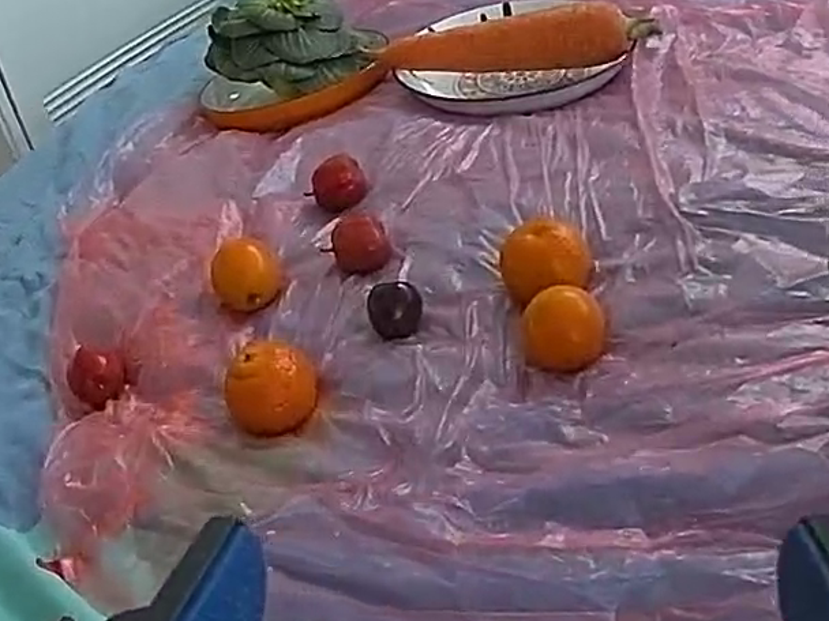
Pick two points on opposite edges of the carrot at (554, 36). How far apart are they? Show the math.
Physical size: about 21.2 cm
Edge pixels: (381, 54), (655, 27)
Size in pixels = sqrt((655 - 381)^2 + (54 - 27)^2) = 275 px
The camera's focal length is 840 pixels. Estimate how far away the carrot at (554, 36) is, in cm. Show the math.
Distance = focal length * physical size / size in pixels = 840 * 21.2 / 275 = 64.8 cm
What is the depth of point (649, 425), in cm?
33.9
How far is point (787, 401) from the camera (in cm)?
33.4
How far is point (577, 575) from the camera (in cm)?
28.9
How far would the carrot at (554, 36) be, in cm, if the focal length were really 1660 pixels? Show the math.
Distance = focal length * physical size / size in pixels = 1660 * 21.2 / 275 = 128.0 cm
